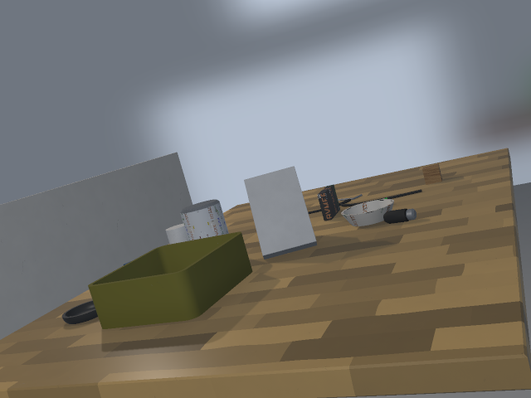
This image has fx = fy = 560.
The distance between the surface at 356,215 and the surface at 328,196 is 15.3 cm.
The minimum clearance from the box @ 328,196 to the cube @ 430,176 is 19.3 cm.
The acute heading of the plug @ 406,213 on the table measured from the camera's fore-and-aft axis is 55°.
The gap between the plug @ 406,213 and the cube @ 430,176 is 28.2 cm.
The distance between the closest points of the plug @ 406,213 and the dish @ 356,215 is 1.5 cm.
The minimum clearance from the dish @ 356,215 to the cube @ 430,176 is 20.1 cm.
